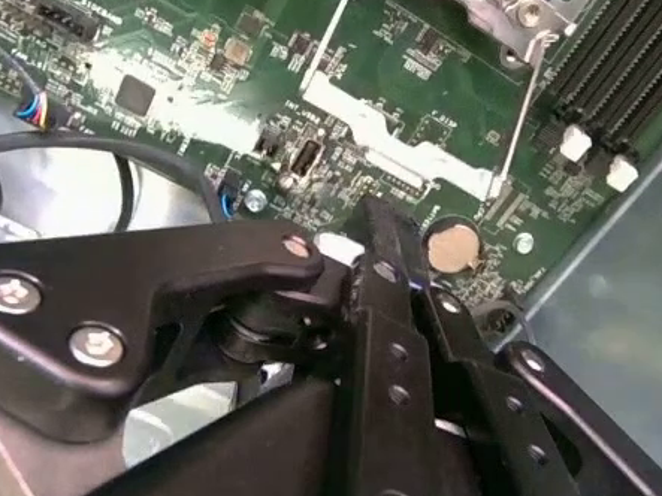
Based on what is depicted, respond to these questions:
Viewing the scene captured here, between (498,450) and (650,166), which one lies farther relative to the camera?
(650,166)

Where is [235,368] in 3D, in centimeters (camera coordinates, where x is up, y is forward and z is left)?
(-2.2, 10.8, 1.7)

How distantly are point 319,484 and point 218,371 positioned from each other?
0.04 meters

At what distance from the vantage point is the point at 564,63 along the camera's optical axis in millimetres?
195

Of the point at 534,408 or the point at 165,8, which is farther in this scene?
the point at 165,8

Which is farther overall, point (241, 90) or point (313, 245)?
point (241, 90)

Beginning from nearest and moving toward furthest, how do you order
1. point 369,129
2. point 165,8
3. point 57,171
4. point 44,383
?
point 44,383 → point 369,129 → point 165,8 → point 57,171

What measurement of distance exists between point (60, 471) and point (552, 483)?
62 millimetres

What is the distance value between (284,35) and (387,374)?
0.14m

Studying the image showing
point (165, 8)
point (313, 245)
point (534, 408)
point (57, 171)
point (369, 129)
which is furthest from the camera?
point (57, 171)

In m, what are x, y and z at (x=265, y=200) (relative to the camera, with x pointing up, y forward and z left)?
(0.017, 0.217, 0.024)

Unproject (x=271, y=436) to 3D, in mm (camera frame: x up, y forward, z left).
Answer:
(-24, 73, 7)

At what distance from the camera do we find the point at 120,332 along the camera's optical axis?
0.239ft

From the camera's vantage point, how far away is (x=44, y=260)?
0.257 feet

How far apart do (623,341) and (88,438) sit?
16.8 centimetres

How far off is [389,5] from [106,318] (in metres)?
0.15

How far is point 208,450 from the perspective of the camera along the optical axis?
0.221 ft

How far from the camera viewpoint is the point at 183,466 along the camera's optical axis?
64 millimetres

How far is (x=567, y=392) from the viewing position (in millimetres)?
112

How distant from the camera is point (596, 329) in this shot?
0.20m

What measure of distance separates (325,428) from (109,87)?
162 millimetres

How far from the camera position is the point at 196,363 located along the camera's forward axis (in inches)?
4.12

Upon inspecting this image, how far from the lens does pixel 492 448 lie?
0.08m
